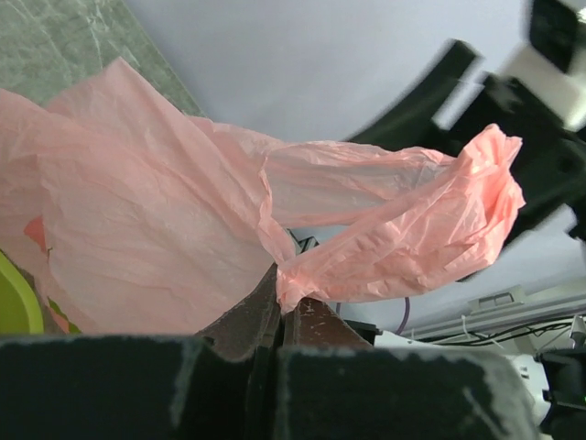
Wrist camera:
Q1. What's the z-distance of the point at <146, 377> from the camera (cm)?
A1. 3.2 cm

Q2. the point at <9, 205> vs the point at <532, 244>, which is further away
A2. the point at <532, 244>

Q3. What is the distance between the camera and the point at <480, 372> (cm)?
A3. 3.2 cm

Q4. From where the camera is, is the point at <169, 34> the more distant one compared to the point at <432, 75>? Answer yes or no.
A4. yes

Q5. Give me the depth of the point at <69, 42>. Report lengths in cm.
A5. 47.2 cm

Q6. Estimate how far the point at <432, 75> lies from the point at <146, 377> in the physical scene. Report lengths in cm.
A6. 26.6 cm

